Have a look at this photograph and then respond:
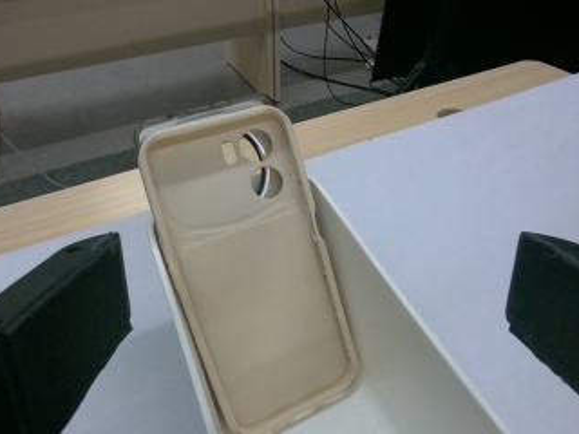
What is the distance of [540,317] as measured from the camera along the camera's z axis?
8.2 centimetres

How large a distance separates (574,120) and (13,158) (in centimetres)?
181.7

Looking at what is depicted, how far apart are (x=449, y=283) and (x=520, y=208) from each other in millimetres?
121

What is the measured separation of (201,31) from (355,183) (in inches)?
54.09

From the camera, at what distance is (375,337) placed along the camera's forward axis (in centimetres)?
20.1

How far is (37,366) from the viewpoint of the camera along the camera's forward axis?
6.1 cm

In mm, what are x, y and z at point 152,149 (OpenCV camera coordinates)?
(-68, -34, 194)

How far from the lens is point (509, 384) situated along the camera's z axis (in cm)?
24.1

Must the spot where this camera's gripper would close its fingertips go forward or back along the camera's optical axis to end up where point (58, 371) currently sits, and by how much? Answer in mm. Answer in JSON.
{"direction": "back", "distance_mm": 47}

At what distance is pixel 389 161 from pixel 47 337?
1.239 feet

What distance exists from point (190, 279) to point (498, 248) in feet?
0.82

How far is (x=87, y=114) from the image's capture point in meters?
1.81

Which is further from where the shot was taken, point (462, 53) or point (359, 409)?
point (462, 53)

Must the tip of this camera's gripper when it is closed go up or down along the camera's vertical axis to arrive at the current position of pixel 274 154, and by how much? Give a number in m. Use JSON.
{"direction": "up", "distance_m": 0.042}

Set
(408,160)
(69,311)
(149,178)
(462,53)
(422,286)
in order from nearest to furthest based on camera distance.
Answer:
(69,311) → (149,178) → (422,286) → (408,160) → (462,53)

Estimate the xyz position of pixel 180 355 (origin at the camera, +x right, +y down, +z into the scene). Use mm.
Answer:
(-72, 91, 255)

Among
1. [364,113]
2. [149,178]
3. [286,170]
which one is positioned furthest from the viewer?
[364,113]

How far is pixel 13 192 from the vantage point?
1403 mm

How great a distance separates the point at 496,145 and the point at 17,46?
4.887 ft

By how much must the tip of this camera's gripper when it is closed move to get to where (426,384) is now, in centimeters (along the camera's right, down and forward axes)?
(5.0, 6.4, 5.4)

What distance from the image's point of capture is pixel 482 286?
29.4 cm

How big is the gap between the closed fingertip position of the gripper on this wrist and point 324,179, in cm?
27.5

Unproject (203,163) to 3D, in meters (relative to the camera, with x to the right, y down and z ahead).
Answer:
(-0.045, -0.028, 0.204)

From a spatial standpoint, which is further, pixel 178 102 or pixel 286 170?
pixel 178 102

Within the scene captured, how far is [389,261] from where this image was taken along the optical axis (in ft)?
1.02

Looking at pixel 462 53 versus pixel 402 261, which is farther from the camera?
pixel 462 53

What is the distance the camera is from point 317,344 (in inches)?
8.83
